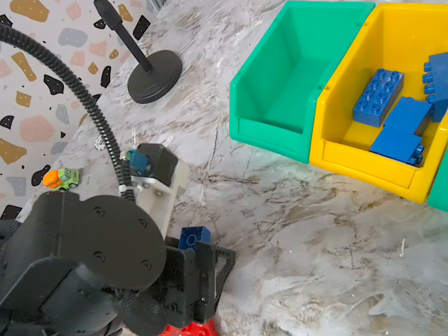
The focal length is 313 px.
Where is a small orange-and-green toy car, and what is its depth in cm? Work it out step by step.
Pixel: (62, 177)
Opposite edges: (43, 178), (80, 179)
Span in pixels = sqrt((80 - 43)**2 + (179 - 178)**2) = 37 px
True span ~ 6.0 cm
Depth = focal length * true span / span in pixels = 313 * 6.0 / 37 = 50.8 cm
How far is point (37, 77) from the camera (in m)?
0.62
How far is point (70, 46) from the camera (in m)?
0.65
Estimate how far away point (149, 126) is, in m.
0.54
